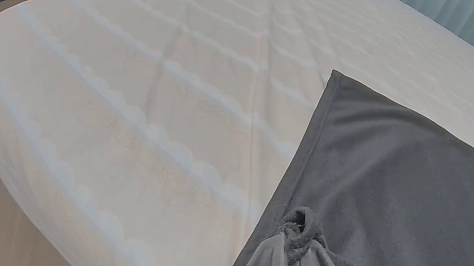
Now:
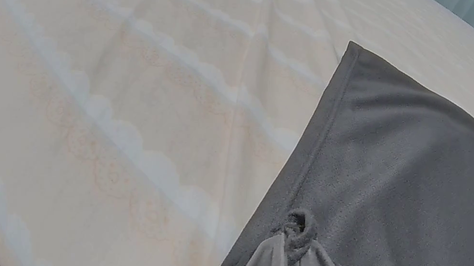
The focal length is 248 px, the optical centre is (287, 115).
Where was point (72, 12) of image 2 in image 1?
[112, 55]
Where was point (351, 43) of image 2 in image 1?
[334, 71]
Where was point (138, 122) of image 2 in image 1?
[187, 143]
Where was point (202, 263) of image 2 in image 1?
[241, 230]
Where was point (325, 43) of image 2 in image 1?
[313, 71]
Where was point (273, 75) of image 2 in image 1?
[275, 102]
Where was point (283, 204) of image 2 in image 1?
[289, 192]
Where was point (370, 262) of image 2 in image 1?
[346, 226]
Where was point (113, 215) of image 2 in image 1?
[181, 204]
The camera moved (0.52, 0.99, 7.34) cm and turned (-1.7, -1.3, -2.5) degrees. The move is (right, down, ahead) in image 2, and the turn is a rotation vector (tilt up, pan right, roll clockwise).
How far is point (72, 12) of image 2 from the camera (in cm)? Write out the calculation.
Same point in image 1: (112, 55)
Lens distortion: too large to triangulate
Depth ≈ 17.1 cm
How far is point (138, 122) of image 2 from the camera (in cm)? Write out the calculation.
Same point in image 1: (187, 143)
Lens distortion: too large to triangulate
Depth ≈ 13.2 cm
